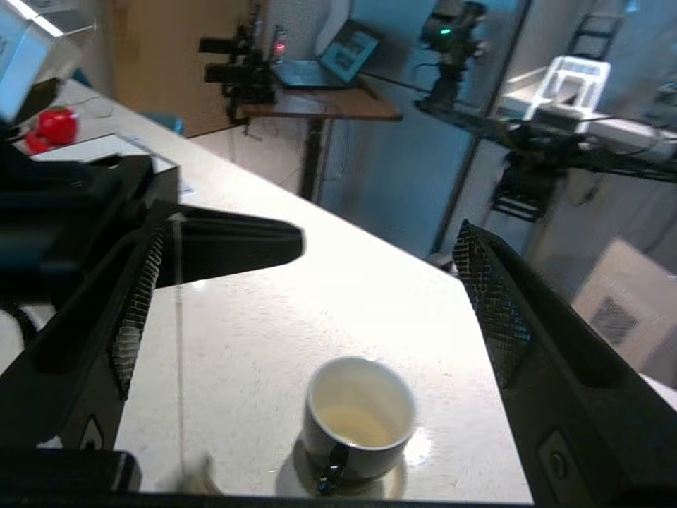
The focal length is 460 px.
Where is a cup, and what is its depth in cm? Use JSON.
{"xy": [359, 401], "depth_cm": 38.1}
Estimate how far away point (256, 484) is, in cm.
39.8
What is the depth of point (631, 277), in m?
0.475
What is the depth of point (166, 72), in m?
3.370
